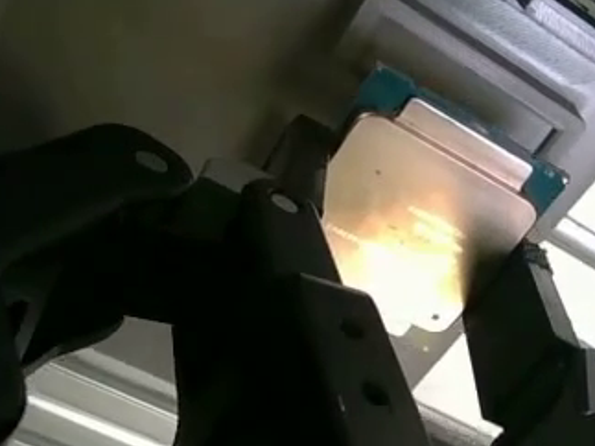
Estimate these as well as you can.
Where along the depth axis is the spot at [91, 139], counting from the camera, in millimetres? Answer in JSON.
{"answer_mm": 111}

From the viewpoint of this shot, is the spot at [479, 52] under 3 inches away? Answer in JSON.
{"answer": false}

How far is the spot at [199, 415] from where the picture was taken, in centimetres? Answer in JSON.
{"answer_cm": 9.6}

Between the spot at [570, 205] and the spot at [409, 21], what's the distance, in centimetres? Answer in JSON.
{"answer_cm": 6.6}

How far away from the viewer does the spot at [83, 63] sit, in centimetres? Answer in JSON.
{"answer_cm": 17.7}

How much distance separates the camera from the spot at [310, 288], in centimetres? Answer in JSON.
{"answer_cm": 9.3}

